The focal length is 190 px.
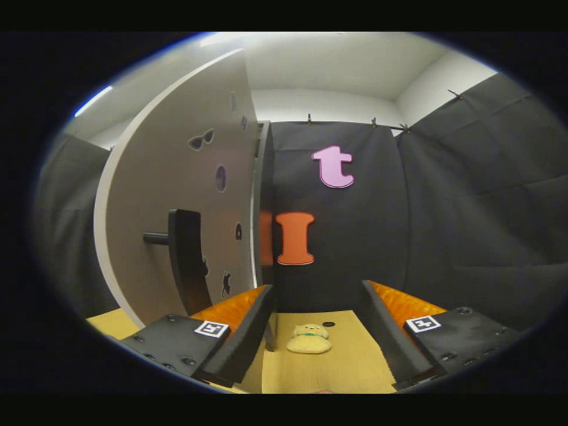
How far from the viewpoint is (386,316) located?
86 mm

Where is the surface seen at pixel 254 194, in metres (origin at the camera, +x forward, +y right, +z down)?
(0.551, -0.087, -0.059)

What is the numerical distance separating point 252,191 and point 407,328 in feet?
1.74

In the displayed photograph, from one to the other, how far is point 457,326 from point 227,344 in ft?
0.38

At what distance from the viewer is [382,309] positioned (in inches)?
3.75

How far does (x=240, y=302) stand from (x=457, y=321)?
0.14 metres

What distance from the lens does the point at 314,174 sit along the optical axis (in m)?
0.99

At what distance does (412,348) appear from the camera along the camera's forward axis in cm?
5.0

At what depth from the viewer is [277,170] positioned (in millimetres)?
1006

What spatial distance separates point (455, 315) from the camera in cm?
5.8

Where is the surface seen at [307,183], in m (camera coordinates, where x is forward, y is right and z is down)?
(0.986, 0.117, -0.174)

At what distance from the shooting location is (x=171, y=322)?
76mm

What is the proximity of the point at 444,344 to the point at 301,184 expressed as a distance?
0.97 m

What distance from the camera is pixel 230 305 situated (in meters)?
0.12
